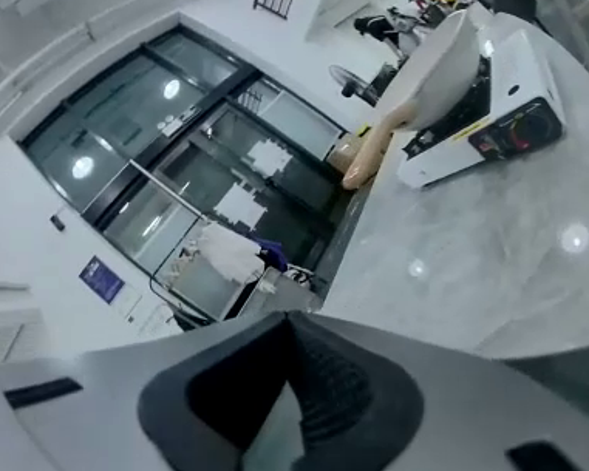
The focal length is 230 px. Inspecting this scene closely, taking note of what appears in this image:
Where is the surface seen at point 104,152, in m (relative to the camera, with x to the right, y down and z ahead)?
(-2.597, -1.060, 2.515)

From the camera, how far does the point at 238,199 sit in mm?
2950

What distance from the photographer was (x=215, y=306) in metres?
2.65

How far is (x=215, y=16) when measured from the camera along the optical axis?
3.04m

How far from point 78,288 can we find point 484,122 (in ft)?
10.12

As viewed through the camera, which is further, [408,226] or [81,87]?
[81,87]

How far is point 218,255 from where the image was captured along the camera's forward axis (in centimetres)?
247.0

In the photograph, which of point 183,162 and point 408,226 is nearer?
point 408,226

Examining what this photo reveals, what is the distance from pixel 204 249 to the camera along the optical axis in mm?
2464

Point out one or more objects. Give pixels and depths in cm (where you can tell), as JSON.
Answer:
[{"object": "stove", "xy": [486, 139], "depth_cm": 29.8}, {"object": "pan", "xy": [435, 74]}]

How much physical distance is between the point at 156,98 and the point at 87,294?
2878 mm

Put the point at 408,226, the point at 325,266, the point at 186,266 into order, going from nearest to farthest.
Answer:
the point at 408,226 → the point at 186,266 → the point at 325,266

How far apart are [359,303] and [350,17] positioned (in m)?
6.66

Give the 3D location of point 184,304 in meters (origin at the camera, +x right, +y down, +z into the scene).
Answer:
(-1.193, 0.788, 2.428)

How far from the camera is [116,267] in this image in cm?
207.4

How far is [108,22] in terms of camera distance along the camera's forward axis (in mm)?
2111

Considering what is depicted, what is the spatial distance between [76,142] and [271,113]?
117.00 inches

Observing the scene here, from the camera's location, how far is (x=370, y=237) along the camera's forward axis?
61.7 cm
